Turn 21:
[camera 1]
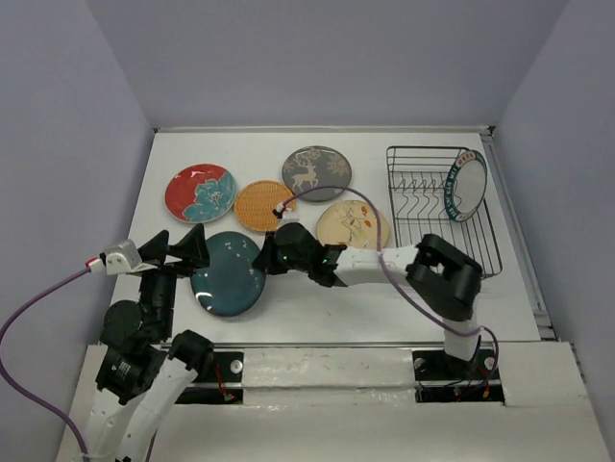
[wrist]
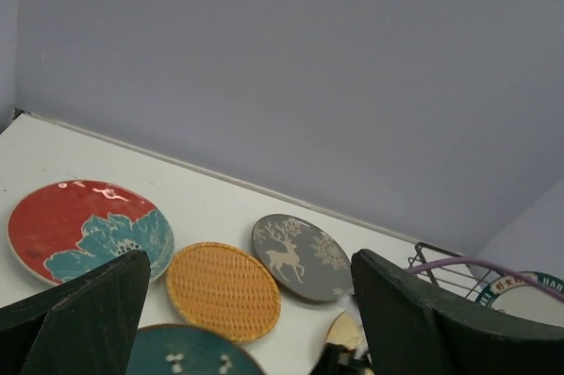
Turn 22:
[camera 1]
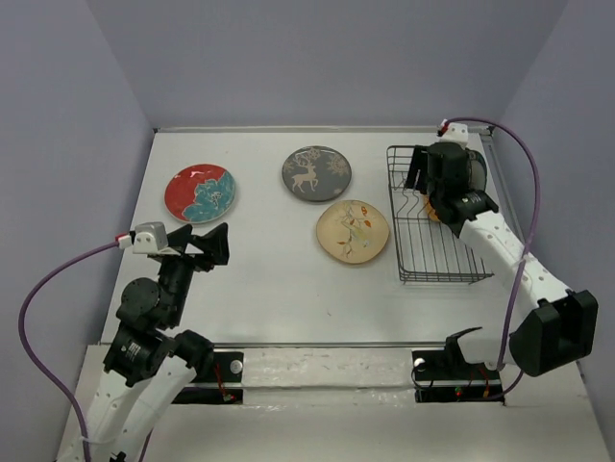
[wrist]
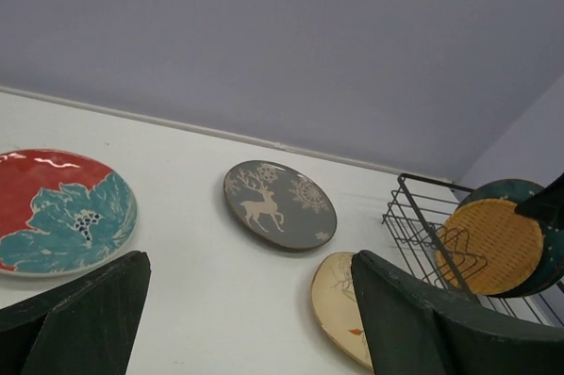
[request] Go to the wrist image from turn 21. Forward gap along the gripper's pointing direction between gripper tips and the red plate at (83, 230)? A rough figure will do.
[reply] Approximately 23 centimetres
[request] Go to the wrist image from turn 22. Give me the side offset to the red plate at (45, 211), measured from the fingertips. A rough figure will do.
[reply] 27 centimetres to the left
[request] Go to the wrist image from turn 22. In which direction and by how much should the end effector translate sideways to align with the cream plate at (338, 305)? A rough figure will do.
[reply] 11 centimetres to the right
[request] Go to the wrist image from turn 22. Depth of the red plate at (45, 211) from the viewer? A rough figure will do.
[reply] Approximately 46 centimetres
